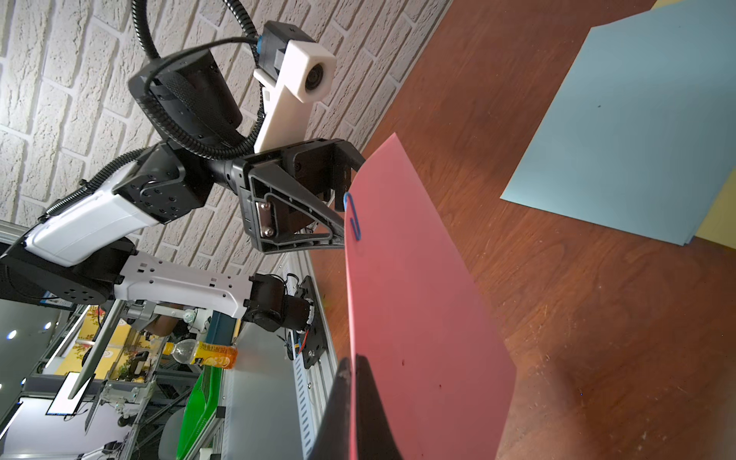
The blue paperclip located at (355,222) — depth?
about 11.1 cm
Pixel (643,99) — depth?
about 23.3 cm
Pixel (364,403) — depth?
about 7.1 cm
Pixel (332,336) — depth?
about 47.7 cm
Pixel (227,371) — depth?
about 86.0 cm
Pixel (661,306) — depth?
about 18.4 cm
